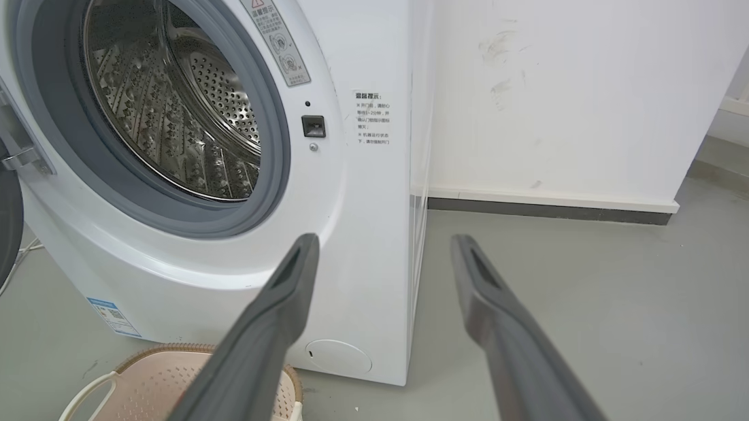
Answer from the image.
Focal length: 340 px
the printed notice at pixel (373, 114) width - 0.032 m.
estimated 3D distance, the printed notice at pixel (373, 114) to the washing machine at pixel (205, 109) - 0.640 m.
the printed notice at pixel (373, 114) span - 0.047 m.
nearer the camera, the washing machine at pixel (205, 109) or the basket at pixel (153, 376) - The basket.
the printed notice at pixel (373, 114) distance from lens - 0.300 m.
